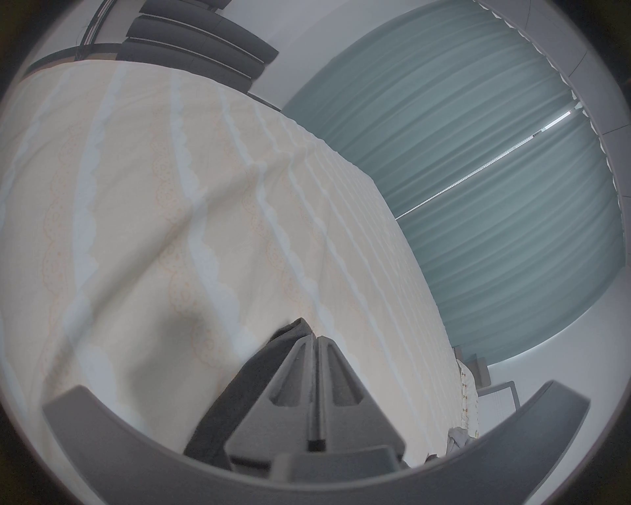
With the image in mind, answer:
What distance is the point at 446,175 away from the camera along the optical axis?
3.169 feet

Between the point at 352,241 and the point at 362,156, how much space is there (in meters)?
1.299

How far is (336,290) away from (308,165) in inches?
9.03

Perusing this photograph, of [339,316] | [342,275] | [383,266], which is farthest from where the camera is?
[383,266]

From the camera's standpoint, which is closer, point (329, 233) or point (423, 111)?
point (329, 233)

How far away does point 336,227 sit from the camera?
251 mm

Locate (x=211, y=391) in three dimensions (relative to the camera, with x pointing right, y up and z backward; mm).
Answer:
(-52, -70, -62)

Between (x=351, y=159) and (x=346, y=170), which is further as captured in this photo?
(x=351, y=159)

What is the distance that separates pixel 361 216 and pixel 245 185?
29.6 cm

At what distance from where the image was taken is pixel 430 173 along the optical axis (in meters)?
1.025

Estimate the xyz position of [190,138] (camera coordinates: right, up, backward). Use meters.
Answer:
(-0.112, 0.103, -0.114)

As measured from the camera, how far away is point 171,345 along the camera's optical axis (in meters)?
0.060

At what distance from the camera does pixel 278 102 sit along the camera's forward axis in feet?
4.772

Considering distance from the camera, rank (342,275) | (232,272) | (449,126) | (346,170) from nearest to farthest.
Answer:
(232,272), (342,275), (346,170), (449,126)

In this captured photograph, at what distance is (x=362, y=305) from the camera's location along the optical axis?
8.22 inches

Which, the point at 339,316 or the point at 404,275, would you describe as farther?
the point at 404,275

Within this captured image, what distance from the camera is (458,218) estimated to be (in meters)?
0.988

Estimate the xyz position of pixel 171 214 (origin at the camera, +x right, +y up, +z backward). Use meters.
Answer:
(-0.088, 0.023, -0.084)

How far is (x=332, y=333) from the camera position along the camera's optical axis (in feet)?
0.479

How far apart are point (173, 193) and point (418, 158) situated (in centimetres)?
144.2

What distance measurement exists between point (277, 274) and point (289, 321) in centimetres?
3.7

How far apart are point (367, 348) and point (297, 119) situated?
6.566 ft

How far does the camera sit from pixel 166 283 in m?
0.070
